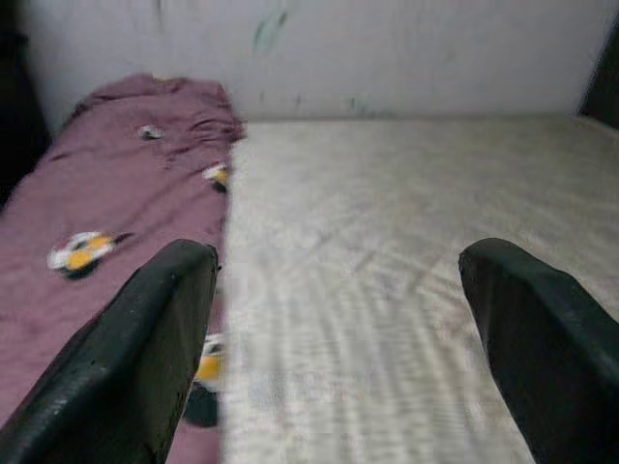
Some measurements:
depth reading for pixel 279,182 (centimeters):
92.5
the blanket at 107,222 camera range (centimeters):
73.1
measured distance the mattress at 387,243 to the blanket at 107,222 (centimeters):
52.4
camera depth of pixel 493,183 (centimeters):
94.8
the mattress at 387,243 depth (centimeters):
73.5
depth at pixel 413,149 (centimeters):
111.1
